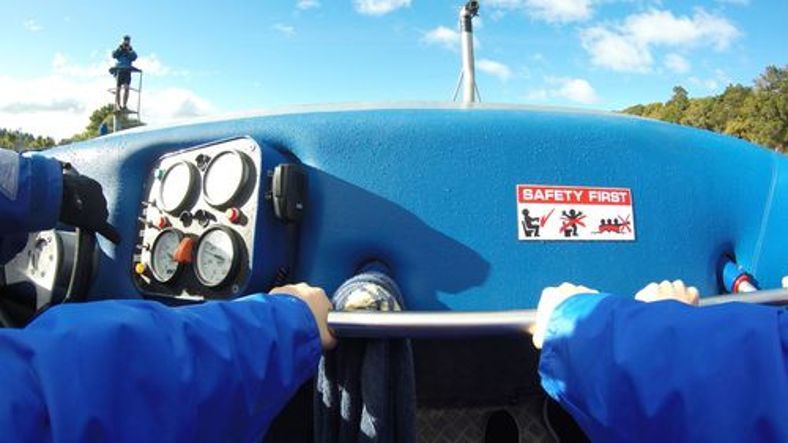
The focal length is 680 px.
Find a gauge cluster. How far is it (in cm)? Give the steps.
Position in the image: (200, 221)
Endpoints: (172, 295), (234, 139)
Size in the image = sqrt((234 - 172)**2 + (295 - 139)**2) = 168 px
True size ~ 27.5 cm
Distance = focal length * true size / size in the image = 680 * 27.5 / 168 = 111.3 cm
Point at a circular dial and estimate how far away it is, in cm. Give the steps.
Position in the image: (218, 256)
Endpoints: (208, 286), (226, 227)
Size in the image = sqrt((226 - 208)**2 + (286 - 227)**2) = 62 px
True size ~ 9.7 cm
Distance = focal length * true size / size in the image = 680 * 9.7 / 62 = 106.4 cm
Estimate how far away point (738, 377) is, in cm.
61.8
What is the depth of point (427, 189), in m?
1.104
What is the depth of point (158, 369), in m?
0.626
